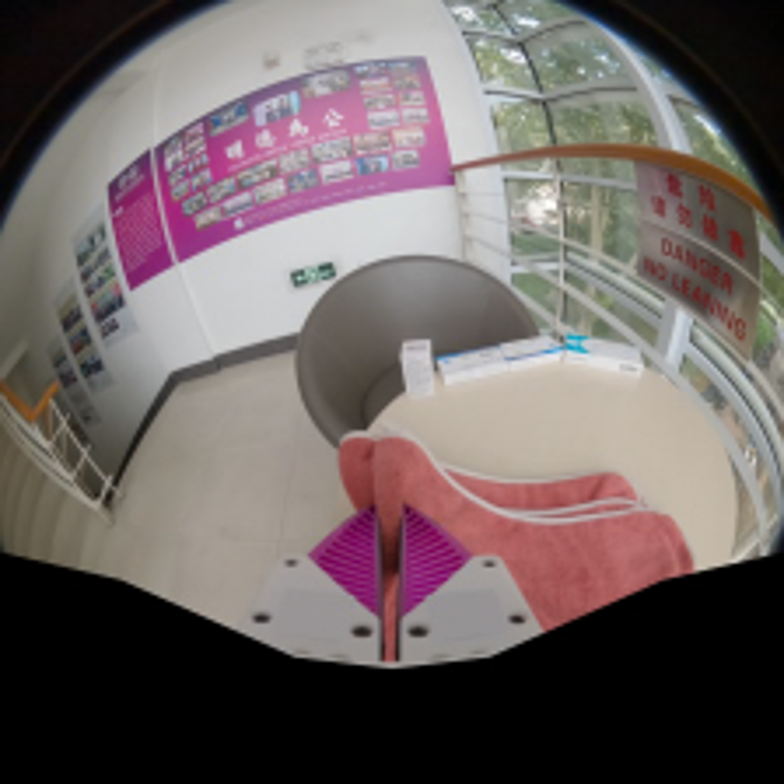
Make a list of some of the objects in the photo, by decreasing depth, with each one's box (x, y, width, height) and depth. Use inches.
green exit sign: [290, 262, 46, 25], 83.8 in
gray chair: [298, 256, 241, 188], 40.4 in
small white box: [438, 346, 70, 39], 19.2 in
small white box: [500, 336, 64, 35], 19.1 in
small white box: [399, 340, 35, 56], 18.2 in
small white box: [564, 336, 80, 38], 17.7 in

